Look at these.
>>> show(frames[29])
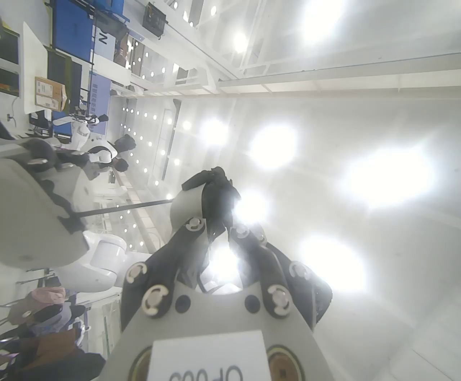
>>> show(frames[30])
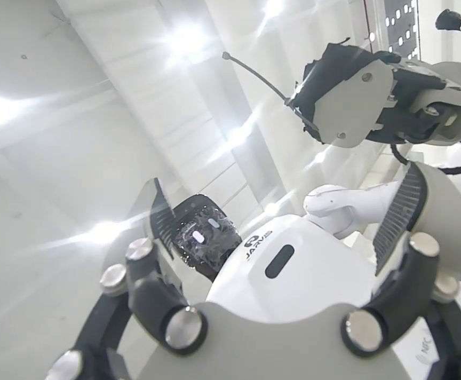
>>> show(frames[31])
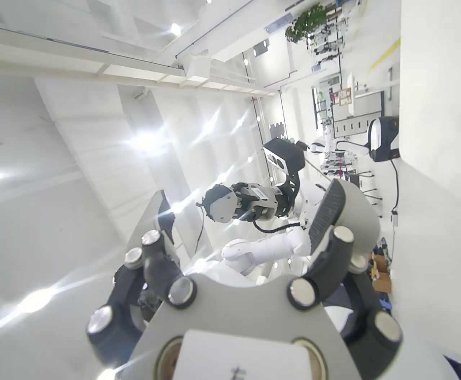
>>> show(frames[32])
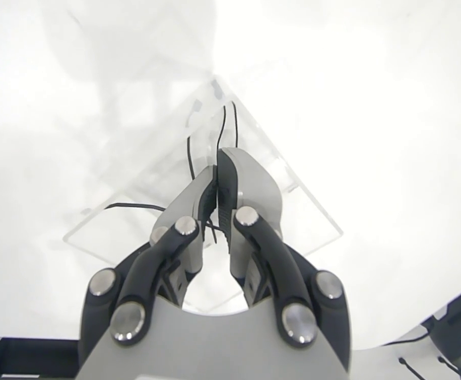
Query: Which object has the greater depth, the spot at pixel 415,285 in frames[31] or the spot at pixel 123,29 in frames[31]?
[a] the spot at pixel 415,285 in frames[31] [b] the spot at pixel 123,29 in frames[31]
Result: b
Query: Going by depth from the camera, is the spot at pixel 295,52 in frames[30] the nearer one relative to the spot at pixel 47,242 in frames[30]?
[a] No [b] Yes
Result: a
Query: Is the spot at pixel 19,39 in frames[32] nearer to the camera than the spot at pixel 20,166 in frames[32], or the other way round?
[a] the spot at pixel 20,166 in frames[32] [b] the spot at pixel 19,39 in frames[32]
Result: b
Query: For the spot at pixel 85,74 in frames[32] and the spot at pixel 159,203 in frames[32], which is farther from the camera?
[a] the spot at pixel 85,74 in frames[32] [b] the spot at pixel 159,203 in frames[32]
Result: b
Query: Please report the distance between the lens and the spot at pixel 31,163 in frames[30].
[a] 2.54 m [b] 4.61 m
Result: a
